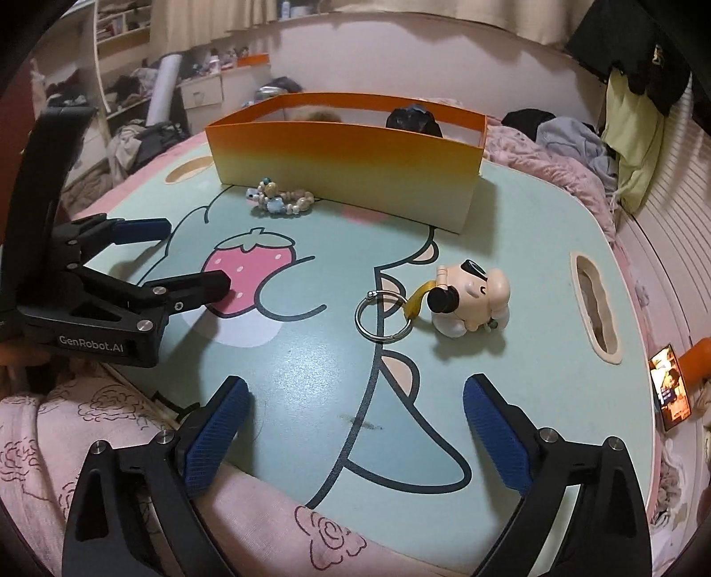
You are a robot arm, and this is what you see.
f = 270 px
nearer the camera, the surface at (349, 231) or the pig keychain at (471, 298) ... pig keychain at (471, 298)
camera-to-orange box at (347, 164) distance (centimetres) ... 17.4
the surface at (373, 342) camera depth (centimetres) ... 13.2
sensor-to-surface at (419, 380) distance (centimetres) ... 11.9
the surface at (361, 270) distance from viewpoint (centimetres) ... 16.1
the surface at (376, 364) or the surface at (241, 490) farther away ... surface at (376, 364)
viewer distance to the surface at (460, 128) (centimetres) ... 21.6
